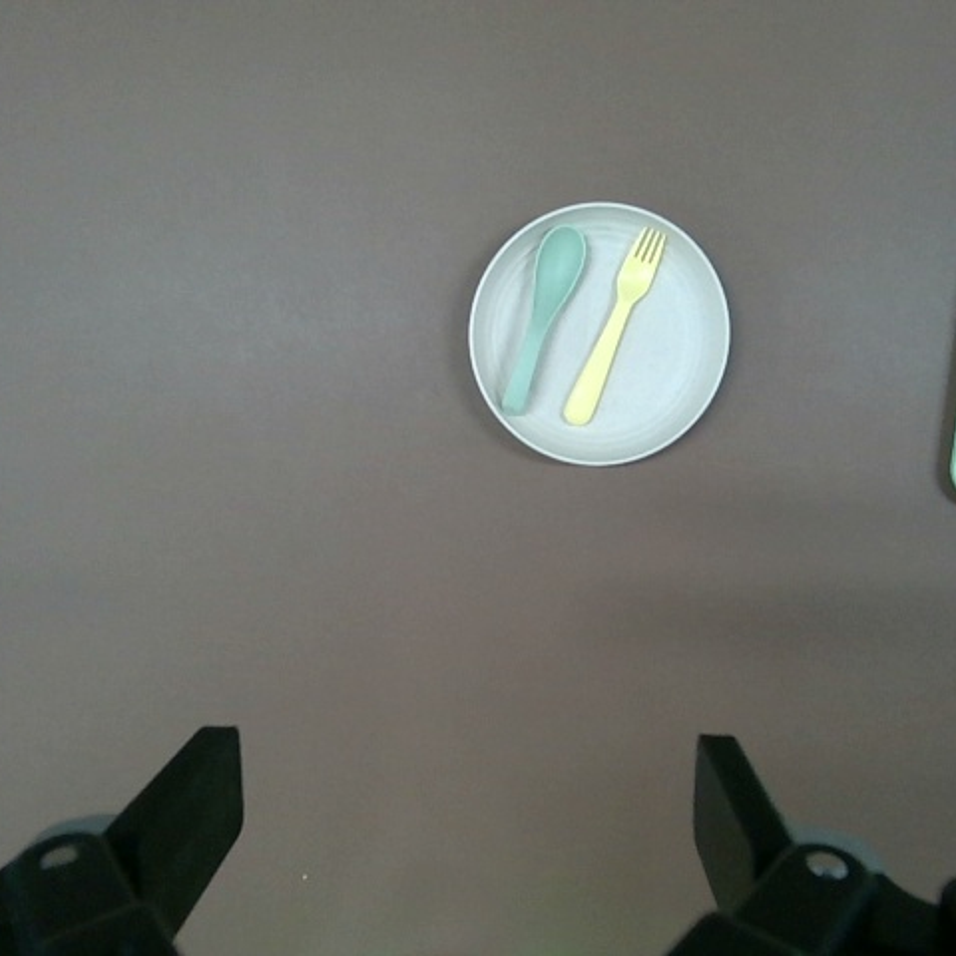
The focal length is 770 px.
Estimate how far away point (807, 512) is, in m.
0.63
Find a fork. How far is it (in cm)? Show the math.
Position in the image: (638, 269)
Edges: (570, 423), (655, 230)
Apparent size = √((655 − 570)² + (423 − 230)²) = 211 px
True size ≈ 16.3 cm
Depth = focal length × true size / apparent size = 770 × 16.3 / 211 = 59.5 cm
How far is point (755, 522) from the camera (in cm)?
63.1
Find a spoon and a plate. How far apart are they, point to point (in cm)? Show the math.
Spoon: pixel (562, 253), depth ≈ 59.6 cm
Plate: pixel (674, 353), depth ≈ 61.4 cm
Gap across the image ≈ 11.6 cm
Depth gap = 61.4 − 59.6 = 1.8 cm
Straight-line distance = √(gap across the image² + depth gap²) = √(11.6² + 1.8²) = 11.7 cm
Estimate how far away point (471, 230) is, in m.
0.61
